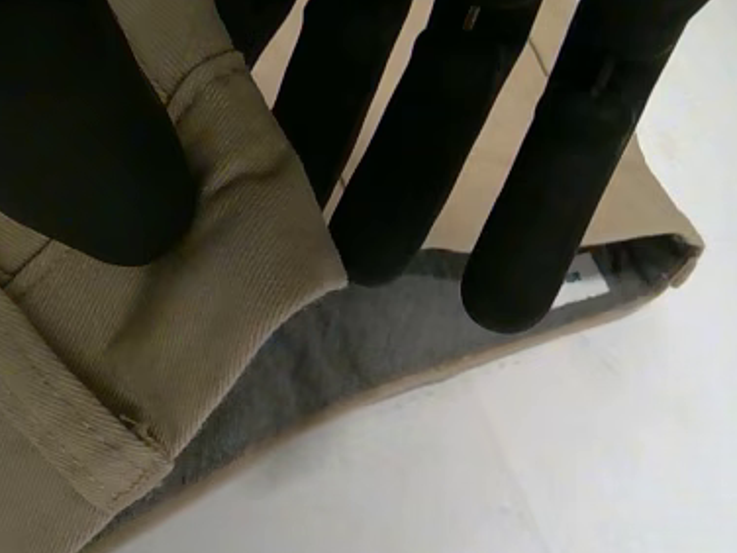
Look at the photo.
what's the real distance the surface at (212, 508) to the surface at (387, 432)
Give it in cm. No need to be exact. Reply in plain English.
The Euclidean distance from the surface at (212, 508) to the surface at (387, 432) measures 6cm.
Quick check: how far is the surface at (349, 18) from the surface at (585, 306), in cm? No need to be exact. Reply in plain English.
The 3D distance between the surface at (349, 18) and the surface at (585, 306) comes to 18cm.
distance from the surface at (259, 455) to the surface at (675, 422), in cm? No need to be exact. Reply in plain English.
The straight-line distance between the surface at (259, 455) and the surface at (675, 422) is 17cm.
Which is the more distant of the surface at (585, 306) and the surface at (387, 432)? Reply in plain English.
Of the surface at (585, 306) and the surface at (387, 432), the one farther from the camera is the surface at (585, 306).
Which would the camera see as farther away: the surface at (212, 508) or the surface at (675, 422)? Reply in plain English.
Checking the surface at (212, 508) against the surface at (675, 422), the farther from the camera turns out to be the surface at (675, 422).
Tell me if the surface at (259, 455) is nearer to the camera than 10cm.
No
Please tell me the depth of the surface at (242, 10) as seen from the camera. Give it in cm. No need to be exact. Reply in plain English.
As far as I can tell, the surface at (242, 10) is 14cm from the camera.
